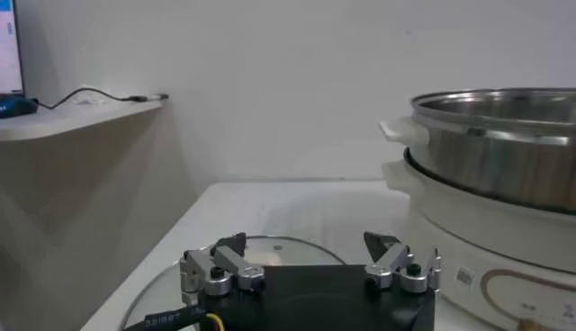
- Checking: how far is the steamer seen at x=504, y=153 from my camera right now?
A) 122 millimetres
B) 248 millimetres
C) 503 millimetres
- B)
- Estimate the true distance between the spot at pixel x=513, y=138 and the steamer seen at x=504, y=153.
- 15 millimetres.
- What's the camera's distance to the spot at pixel x=461, y=62?
A) 607 millimetres
B) 1435 millimetres
C) 933 millimetres
- A)
- How far is the spot at pixel x=103, y=301 from me, looking through this camera?
A) 932 millimetres
B) 598 millimetres
- A)
- How far away does the spot at pixel x=193, y=60 sit from the point where this was shot?
A) 1821 millimetres
B) 1099 millimetres
C) 663 millimetres
D) 3019 millimetres
- C)
- does the spot at pixel x=544, y=216 sit closer to the lens than the spot at pixel x=249, y=167 does
A) Yes
B) No
- A)
- I'm trying to tell which is farther from the camera, the spot at pixel x=513, y=138 or the spot at pixel x=77, y=218.
A) the spot at pixel x=513, y=138
B) the spot at pixel x=77, y=218
- B)
- How far does the spot at pixel x=544, y=216 sit from the spot at pixel x=193, y=60?
A) 664 millimetres
B) 430 millimetres
- A)
